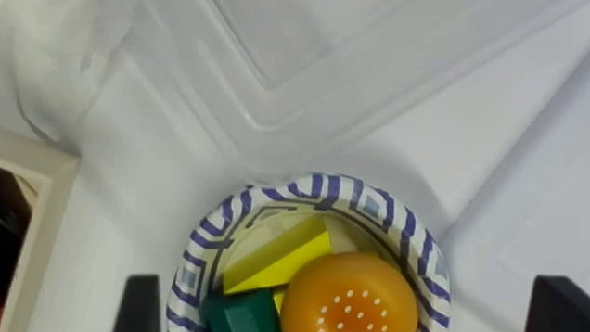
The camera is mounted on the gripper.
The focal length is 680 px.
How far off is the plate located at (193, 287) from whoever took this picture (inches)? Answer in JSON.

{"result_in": 13.8}

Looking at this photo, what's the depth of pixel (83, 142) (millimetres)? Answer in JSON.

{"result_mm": 365}

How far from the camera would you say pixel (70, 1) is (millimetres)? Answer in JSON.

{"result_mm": 341}

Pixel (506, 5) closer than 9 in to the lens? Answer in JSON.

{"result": false}

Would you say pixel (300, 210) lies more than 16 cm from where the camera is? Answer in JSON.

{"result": true}

